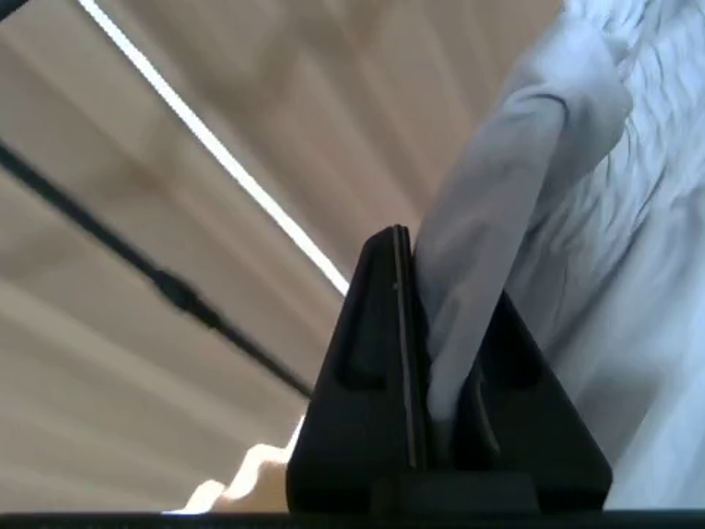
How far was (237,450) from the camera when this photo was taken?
1159mm

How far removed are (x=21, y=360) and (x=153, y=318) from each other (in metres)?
0.211

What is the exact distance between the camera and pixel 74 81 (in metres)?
0.593

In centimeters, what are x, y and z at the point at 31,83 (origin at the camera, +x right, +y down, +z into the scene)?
(-37.2, -21.1, 57.5)

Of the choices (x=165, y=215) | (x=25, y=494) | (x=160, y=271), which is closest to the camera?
(x=160, y=271)

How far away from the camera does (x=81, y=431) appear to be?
3.103 feet

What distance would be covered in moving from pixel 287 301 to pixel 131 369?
0.307 metres

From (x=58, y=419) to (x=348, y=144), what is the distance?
2.406 ft

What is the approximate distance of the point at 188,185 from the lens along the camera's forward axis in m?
0.722

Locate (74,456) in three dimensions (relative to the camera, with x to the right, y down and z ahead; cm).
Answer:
(-55.6, 38.5, 98.3)

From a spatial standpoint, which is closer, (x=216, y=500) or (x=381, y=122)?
(x=381, y=122)

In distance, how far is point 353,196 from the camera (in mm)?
819

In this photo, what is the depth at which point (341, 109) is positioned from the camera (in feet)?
2.345

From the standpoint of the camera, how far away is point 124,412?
95.7 centimetres

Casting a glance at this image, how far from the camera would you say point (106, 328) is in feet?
2.698

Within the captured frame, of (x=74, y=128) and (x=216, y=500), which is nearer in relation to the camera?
(x=74, y=128)

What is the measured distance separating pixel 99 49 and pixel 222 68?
0.139 m

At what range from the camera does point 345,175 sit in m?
0.788

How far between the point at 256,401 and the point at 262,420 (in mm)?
80

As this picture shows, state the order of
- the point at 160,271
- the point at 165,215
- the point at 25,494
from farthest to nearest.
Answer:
the point at 25,494, the point at 165,215, the point at 160,271

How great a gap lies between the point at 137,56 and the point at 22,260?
34.2cm

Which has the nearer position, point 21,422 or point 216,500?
point 21,422

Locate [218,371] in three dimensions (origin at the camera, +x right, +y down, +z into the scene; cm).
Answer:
(-26.8, 21.4, 97.3)
